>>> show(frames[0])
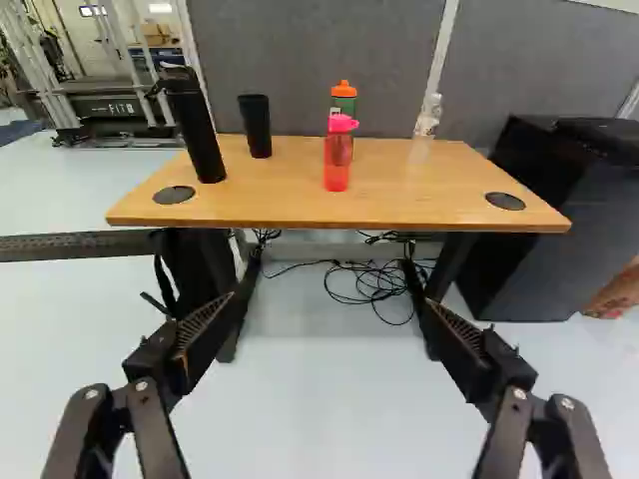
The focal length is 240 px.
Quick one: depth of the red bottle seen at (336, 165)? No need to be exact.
about 0.57 m
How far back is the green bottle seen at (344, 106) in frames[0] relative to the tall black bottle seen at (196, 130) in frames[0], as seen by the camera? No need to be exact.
about 0.09 m
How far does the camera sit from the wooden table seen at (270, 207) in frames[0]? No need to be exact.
about 0.55 m
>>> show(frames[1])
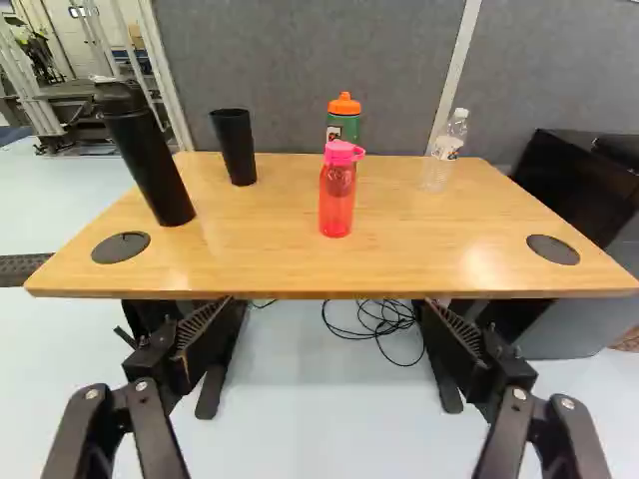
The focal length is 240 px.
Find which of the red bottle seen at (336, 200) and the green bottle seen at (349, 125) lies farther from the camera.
the green bottle
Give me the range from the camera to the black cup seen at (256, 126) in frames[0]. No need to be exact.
about 0.70 m
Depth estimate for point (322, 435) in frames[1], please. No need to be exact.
about 0.78 m
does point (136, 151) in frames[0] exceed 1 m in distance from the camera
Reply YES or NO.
YES
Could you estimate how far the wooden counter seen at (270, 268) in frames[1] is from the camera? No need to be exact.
about 0.41 m
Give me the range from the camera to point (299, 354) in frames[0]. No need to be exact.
about 0.98 m
